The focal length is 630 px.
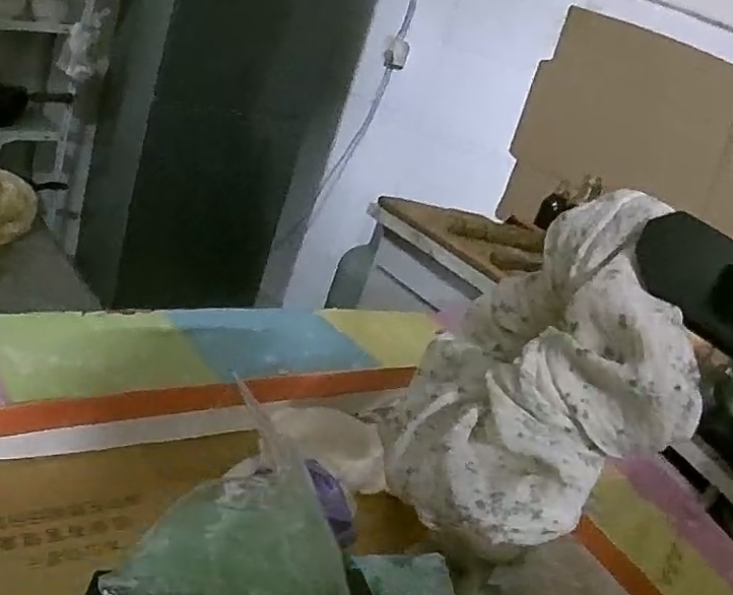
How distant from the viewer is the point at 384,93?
2.075 meters

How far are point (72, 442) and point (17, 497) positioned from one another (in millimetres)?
37

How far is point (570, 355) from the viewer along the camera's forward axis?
13.0 cm

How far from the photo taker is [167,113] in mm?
1750

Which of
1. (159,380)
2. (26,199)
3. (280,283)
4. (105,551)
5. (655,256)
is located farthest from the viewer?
(280,283)

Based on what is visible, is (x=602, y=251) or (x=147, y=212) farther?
(x=147, y=212)

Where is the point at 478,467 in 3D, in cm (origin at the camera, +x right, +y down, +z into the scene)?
(2.4, 3.5, 12.6)

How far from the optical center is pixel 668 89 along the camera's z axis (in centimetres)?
135.8

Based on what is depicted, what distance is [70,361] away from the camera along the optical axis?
1.066 feet

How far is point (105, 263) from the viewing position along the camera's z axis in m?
1.962

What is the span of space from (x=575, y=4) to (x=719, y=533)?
60.10 inches

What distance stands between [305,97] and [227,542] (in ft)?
6.886

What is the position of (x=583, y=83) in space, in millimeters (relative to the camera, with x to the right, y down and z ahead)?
(592, -582, 1530)

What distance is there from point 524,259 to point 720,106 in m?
0.674

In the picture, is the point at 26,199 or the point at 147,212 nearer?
the point at 26,199

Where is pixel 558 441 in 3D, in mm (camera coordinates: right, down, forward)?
(42, 29, 127)

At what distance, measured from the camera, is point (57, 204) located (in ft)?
6.640

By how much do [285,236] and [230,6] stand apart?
0.928 metres

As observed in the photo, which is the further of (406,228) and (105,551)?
(406,228)

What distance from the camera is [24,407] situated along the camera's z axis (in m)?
0.225

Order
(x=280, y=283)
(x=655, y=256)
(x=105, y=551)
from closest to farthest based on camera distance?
(x=655, y=256), (x=105, y=551), (x=280, y=283)

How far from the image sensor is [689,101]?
1322 mm

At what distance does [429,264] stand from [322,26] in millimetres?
1112
